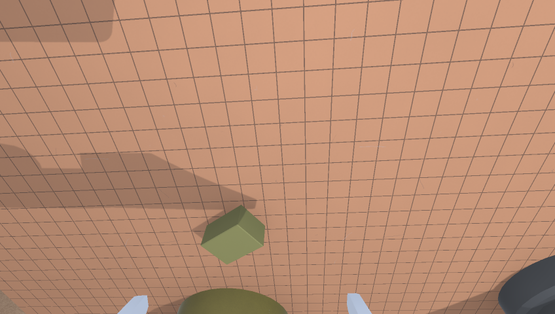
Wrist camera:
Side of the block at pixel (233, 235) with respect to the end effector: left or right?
left

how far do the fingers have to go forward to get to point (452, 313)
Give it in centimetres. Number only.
10.9

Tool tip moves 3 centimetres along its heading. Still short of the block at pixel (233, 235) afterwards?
yes

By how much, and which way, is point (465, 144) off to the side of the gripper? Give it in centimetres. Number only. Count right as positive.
10.8

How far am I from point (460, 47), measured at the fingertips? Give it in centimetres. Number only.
13.3

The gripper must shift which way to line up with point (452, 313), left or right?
right

